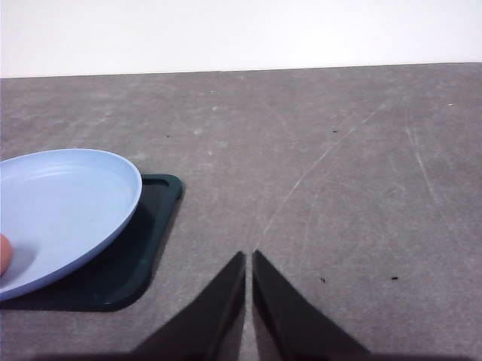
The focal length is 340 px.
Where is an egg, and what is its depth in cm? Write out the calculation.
Pixel: (5, 247)
Edges: (6, 237), (6, 269)
Apparent size = 269 - 237 = 32 px
Real size ~ 2.4 cm
Depth = focal length * real size / apparent size = 340 * 2.4 / 32 = 25.5 cm
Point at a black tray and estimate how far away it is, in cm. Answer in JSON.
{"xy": [114, 278], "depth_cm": 25.7}
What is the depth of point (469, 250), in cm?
27.4
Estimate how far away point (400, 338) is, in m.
0.22
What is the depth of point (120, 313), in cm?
23.7
